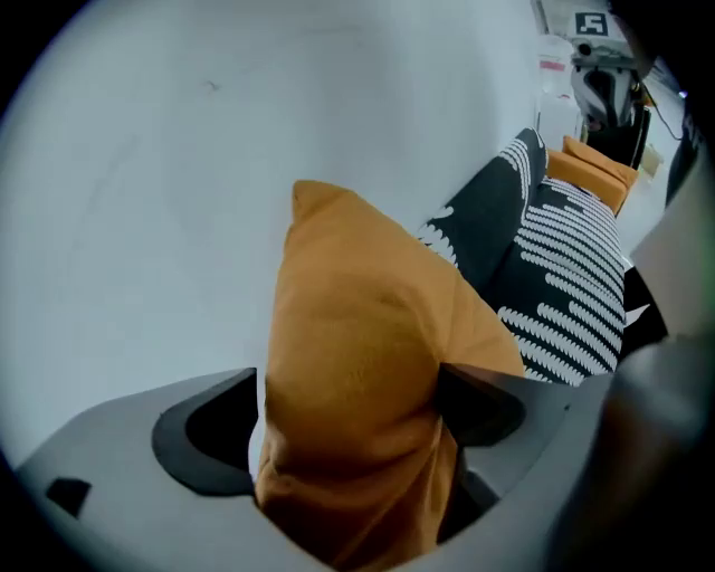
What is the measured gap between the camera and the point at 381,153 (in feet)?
0.536

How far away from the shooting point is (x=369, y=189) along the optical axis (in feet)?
0.572

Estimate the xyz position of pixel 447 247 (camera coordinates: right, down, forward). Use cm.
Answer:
(15.4, -6.5, 26.2)

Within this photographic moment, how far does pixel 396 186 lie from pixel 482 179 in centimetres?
29.9

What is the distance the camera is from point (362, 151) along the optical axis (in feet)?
0.501

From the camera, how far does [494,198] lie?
315 millimetres

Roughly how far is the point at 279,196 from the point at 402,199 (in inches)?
6.06

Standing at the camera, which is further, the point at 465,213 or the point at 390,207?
the point at 465,213

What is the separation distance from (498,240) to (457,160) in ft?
0.813

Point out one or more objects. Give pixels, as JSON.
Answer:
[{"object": "cushion", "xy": [369, 335]}]

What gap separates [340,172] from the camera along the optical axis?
0.152 meters

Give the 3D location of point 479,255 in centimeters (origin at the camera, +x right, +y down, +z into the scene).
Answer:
(27.7, -6.8, 32.7)

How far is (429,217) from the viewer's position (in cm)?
25.4

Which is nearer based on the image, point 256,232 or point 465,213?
point 256,232

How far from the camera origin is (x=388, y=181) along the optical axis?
0.181 metres

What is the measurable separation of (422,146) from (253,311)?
0.969ft

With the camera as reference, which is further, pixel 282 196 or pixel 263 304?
pixel 263 304

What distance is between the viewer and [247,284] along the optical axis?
147 mm
